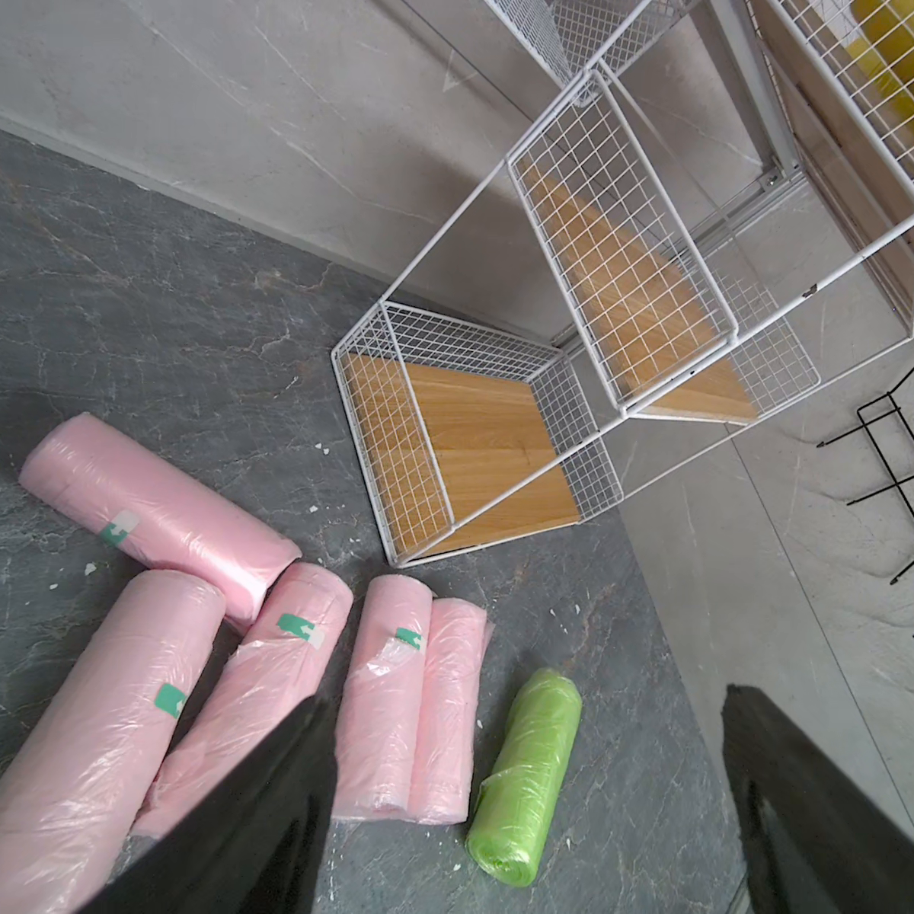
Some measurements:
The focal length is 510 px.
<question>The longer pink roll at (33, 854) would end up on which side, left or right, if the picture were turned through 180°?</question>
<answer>Right.</answer>
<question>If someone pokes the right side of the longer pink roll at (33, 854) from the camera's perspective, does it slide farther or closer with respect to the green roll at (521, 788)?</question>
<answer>Farther.</answer>
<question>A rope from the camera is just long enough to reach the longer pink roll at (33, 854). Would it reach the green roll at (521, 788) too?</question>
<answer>No.</answer>
